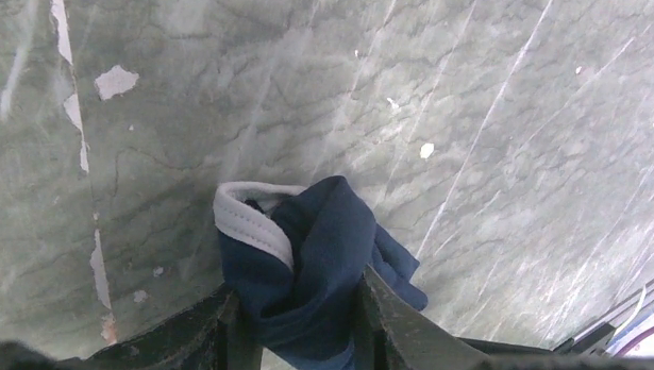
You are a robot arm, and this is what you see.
How far is the spot at x=28, y=266 from where the picture was taken, in cm? Tell me briefly.
Answer: About 10.7 cm from the camera.
In this photo, does the spot at x=353, y=20 lie less than 5 cm from the point the shot was taken from? (yes/no)
Answer: No
what is distance between the spot at x=425, y=43 and the spot at x=466, y=305
Answer in cm. Answer in a sentence.
Answer: It's about 16.1 cm.
Check: the spot at x=510, y=97 nearer than 10 cm to camera? (yes/no)
Answer: No
If you measured from the camera, would the spot at x=384, y=342 or the spot at x=110, y=296 be closer? Answer in a sentence.
Answer: Pretty sure it's the spot at x=384, y=342.
Is it the case that the spot at x=425, y=43 lies farther from the camera than the spot at x=466, y=305? (yes/no)
Answer: No
What's the distance between the spot at x=510, y=97 and the spot at x=28, y=266, in cm? Answer in a sentence.
Answer: It comes to 18.0 cm.
